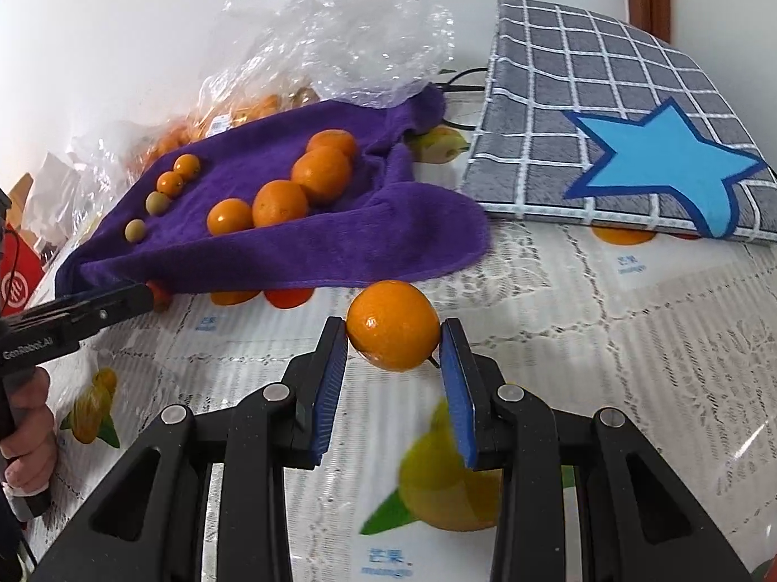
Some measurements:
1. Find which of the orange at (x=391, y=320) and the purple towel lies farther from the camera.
purple towel
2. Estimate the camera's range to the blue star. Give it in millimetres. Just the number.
173
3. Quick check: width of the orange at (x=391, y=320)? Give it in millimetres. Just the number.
32
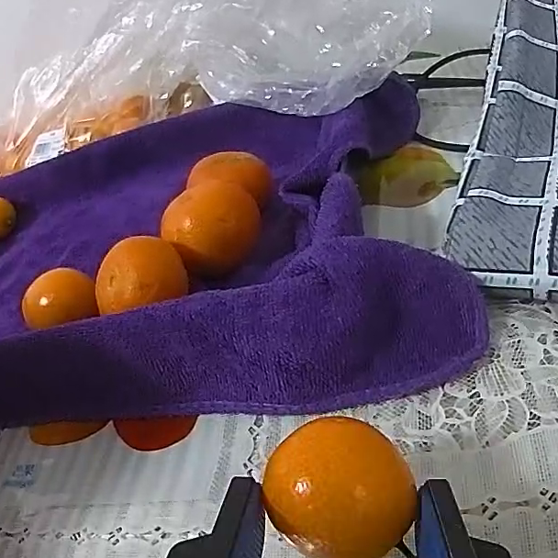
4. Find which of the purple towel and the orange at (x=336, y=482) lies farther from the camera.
purple towel
